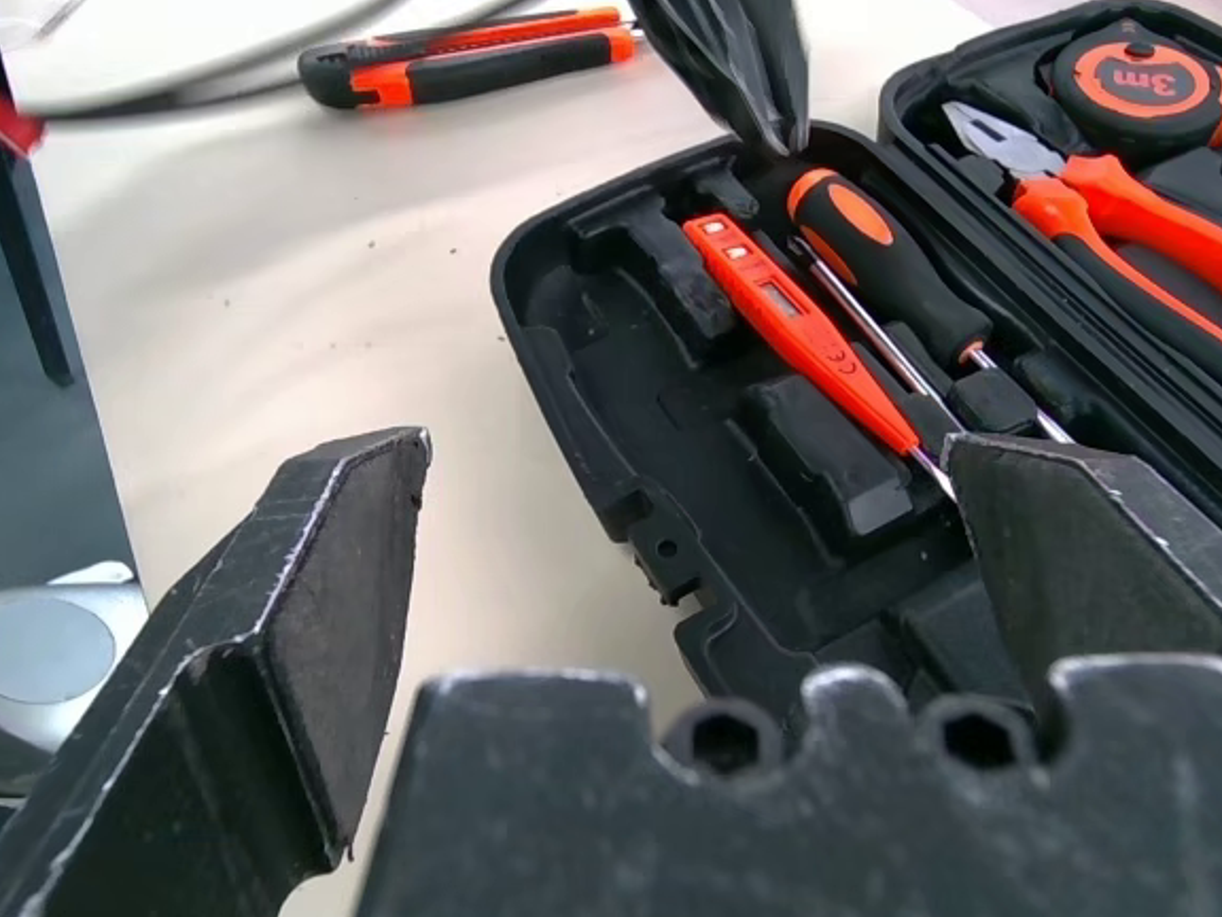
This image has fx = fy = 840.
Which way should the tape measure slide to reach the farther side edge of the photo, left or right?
left
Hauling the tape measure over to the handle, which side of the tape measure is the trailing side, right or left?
right
